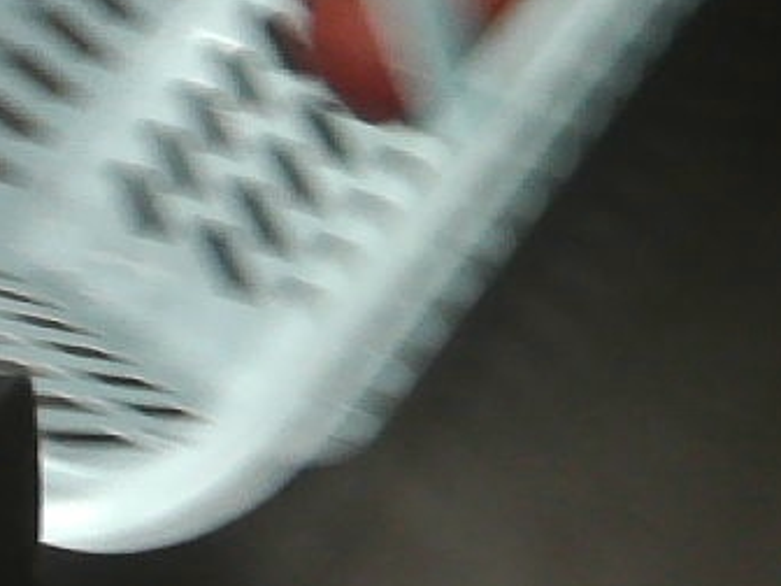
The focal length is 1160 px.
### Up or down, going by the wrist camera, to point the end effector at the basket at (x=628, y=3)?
In the picture, up.

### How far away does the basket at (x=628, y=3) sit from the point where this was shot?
Somewhere near 24.9 centimetres.

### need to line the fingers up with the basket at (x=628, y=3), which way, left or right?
That's right.

